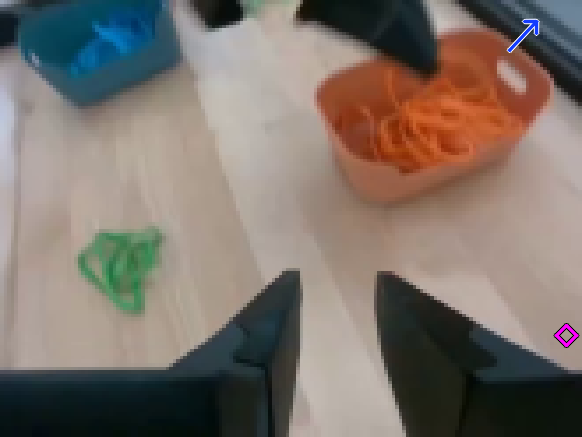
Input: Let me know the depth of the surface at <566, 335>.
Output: about 230 mm
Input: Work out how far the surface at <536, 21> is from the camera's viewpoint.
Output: about 358 mm
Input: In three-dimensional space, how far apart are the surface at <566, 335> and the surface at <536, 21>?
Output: about 293 mm
